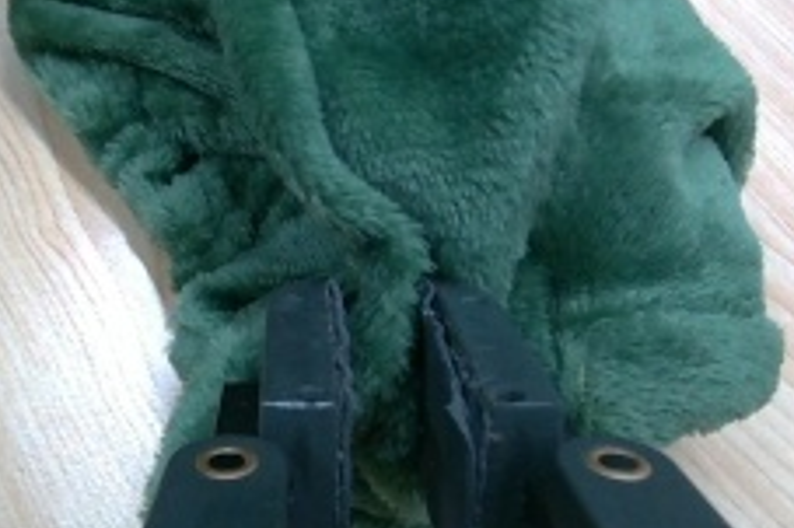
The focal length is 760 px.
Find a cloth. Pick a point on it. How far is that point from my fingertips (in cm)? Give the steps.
Where the fingertips would meet: at (370, 337), depth ~ 11.2 cm
Cloth: at (390, 89), depth ~ 10.0 cm
Forward = object depth - fingertip depth = 10.0 - 11.2 = -1.2 cm
Right of the fingertips ~ 0.2 cm
Down from the fingertips ~ -3.3 cm
Straight-line distance = sqrt(forward**2 + right**2 + down**2) = sqrt((-1.2)**2 + 0.2**2 + (-3.3)**2) = 3.5 cm
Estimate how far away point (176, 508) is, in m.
0.061
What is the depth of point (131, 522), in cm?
13.7
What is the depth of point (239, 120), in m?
0.162
